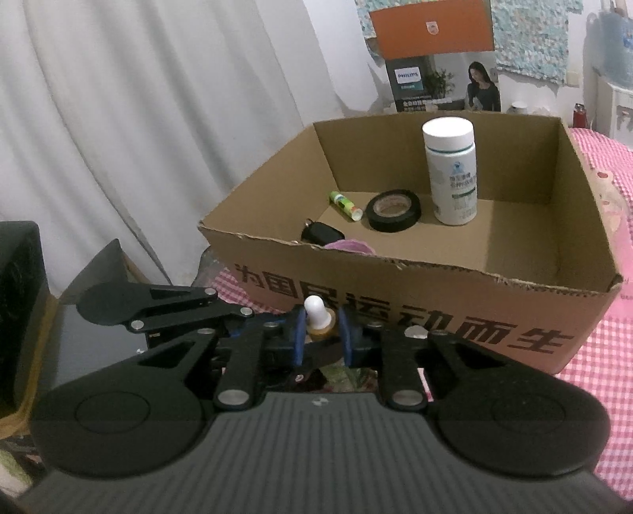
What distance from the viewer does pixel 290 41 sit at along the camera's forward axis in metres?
1.20

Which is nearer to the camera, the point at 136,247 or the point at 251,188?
the point at 251,188

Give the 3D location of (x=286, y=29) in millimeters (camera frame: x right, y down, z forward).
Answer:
(-173, -1048, 1157)

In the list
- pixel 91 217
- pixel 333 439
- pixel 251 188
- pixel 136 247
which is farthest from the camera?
pixel 136 247

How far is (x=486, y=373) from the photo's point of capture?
0.06 meters

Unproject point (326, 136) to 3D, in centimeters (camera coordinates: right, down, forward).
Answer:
(0.6, -14.4, 37.3)

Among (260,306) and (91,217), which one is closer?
(260,306)

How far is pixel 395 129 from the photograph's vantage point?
1.053 feet

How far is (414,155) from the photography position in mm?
331

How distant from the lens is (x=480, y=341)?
17.1cm

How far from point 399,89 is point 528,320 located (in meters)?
1.11

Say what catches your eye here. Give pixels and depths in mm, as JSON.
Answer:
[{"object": "black tape roll", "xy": [393, 210], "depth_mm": 347}, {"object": "white pill bottle", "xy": [451, 172], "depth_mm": 263}, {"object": "green tube", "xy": [345, 205], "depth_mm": 375}, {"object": "box", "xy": [435, 277], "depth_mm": 147}, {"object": "black key fob", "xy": [321, 233], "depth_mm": 347}]

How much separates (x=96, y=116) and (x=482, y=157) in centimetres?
110.6

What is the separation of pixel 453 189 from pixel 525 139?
101 mm

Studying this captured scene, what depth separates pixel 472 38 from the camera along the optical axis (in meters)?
0.75

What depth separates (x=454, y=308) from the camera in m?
0.16

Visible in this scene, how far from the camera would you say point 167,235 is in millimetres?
1048

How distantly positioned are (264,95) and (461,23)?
2.950ft
